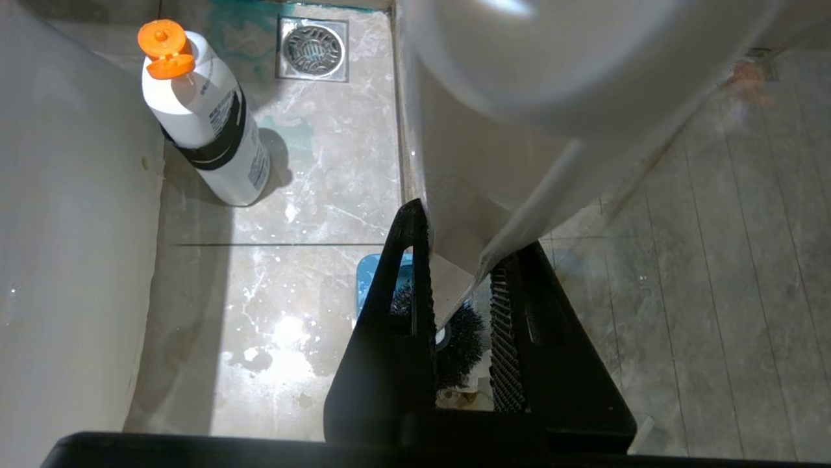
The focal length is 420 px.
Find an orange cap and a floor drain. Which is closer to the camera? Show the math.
Orange cap: at (163, 40), depth ≈ 29.1 cm
Floor drain: at (312, 47), depth ≈ 60.2 cm
Compare the depths: 29.1 < 60.2
Answer: orange cap
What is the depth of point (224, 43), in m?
0.578
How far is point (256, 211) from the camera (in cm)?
53.9
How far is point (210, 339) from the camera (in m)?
0.494
